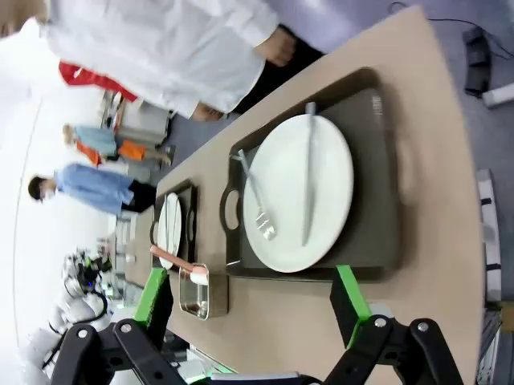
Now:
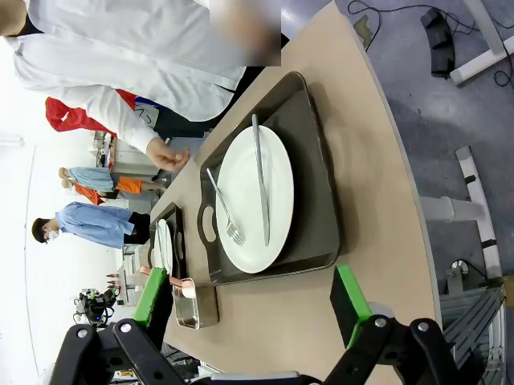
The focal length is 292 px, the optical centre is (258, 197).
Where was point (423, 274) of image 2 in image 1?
[477, 303]
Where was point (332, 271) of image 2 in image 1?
[378, 285]
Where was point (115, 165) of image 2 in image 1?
[120, 128]
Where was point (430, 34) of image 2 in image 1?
[470, 51]
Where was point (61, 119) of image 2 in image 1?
[74, 74]
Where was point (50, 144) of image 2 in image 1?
[58, 98]
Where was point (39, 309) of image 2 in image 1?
[25, 264]
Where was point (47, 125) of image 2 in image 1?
[59, 78]
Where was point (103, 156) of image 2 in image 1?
[109, 117]
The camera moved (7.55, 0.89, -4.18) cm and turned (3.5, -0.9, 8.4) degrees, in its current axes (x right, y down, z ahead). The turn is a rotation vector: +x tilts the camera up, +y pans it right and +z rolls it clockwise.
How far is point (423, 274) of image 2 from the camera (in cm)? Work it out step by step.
Match in image 1: (477, 303)
Lens distortion: too large to triangulate
Depth ≈ 25.7 cm
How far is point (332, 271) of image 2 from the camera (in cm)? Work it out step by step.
Match in image 1: (378, 285)
Lens distortion: too large to triangulate
Depth ≈ 36.7 cm
